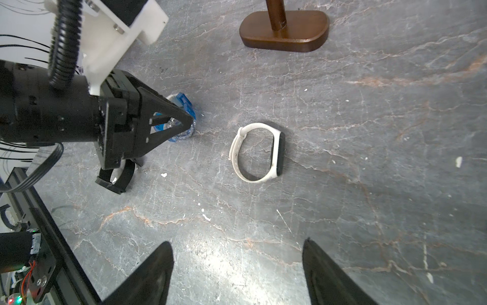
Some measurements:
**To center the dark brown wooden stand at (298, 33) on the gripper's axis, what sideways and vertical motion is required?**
Move the gripper 2.9 in right and 4.6 in up.

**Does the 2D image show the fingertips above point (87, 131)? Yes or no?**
No.

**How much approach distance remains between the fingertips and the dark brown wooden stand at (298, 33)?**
That'd be 7.6 in.

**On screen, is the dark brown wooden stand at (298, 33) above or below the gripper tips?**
The dark brown wooden stand at (298, 33) appears above the gripper tips in the image.

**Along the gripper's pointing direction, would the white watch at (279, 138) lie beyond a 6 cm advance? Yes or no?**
yes

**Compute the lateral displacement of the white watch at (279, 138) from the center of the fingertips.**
Something like 1.7 in right.

